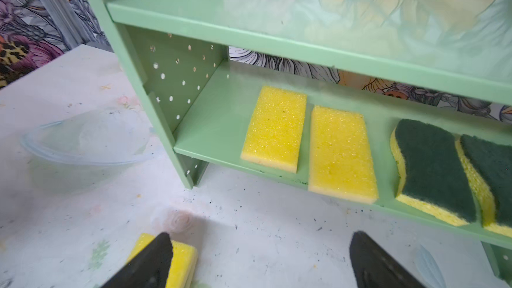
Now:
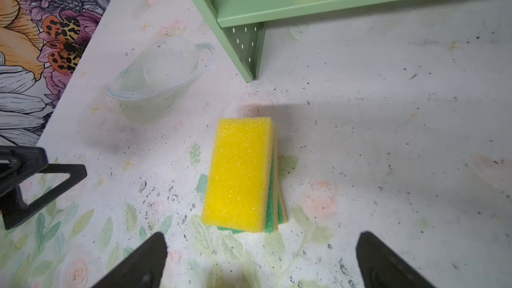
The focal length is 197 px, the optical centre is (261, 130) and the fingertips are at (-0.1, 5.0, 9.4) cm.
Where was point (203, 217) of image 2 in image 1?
out of view
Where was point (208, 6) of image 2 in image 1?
[166, 134]
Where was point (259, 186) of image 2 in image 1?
out of view
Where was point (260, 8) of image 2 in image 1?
[212, 154]
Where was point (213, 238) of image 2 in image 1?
out of view
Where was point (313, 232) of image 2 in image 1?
out of view
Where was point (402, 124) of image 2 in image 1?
[305, 273]
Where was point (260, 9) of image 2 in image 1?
[211, 155]
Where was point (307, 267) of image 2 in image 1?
out of view
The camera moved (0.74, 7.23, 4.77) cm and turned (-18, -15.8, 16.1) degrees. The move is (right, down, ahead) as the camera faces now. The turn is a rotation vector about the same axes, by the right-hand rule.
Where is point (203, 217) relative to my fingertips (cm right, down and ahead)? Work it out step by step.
In image 1: out of view, so can't triangulate
Depth ~ 21.2 cm
Right of the camera ~ -6.2 cm
Down from the camera ~ 8.7 cm
Offset = (right, down, depth) - fingertips = (-6.2, 8.7, 21.2) - (-0.1, 5.0, 9.4) = (-6.1, 3.7, 11.8) cm
Would the fingertips close on that exact spot? no
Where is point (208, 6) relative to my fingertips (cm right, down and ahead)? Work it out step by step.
In image 1: (166, 134)
Lens distortion: small, but non-square pixels can throw off triangulation
Depth ~ 19.7 cm
Right of the camera ~ -5.4 cm
Down from the camera ~ -11.7 cm
Offset = (right, down, depth) - fingertips = (-5.4, -11.7, 19.7) - (-0.1, 5.0, 9.4) = (-5.3, -16.7, 10.3) cm
Would the fingertips close on that exact spot? no
